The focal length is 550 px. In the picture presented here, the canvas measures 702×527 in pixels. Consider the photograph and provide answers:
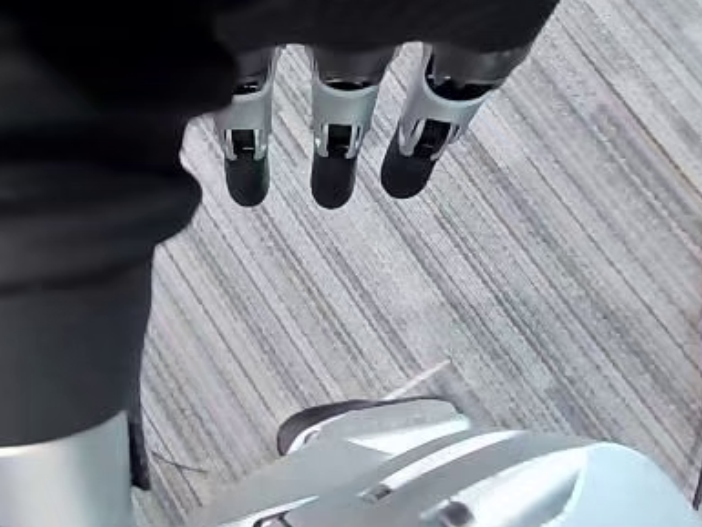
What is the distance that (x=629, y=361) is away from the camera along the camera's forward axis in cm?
61.6

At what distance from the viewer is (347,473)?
0.680ft

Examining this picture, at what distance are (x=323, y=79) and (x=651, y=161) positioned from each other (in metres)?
0.641

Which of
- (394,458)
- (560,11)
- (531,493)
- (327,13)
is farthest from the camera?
(560,11)

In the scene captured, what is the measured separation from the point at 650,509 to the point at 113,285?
0.436 ft

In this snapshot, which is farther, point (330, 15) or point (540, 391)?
point (540, 391)

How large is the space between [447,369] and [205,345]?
0.877 feet

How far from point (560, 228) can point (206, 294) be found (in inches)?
15.62

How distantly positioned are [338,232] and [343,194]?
0.441m

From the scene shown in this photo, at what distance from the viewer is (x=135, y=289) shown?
0.061 metres

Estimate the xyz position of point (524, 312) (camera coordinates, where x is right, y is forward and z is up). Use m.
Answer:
(0.183, 0.628, -0.055)

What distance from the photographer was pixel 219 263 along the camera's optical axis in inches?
24.89

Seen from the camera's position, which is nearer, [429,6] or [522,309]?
[429,6]

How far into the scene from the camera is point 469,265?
64.2 centimetres

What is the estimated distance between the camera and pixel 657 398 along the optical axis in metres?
0.606

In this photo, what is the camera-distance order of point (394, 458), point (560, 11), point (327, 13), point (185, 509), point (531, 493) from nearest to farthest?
point (327, 13) < point (531, 493) < point (394, 458) < point (185, 509) < point (560, 11)

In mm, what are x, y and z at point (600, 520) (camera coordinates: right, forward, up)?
(52, 119, -54)

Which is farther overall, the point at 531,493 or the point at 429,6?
the point at 531,493

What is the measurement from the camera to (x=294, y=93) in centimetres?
70.0

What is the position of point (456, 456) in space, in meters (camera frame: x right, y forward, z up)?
(0.027, 0.145, -0.050)

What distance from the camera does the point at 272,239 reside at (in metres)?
0.643

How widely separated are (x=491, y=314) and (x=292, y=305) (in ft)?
0.705

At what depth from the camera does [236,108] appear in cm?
14.9
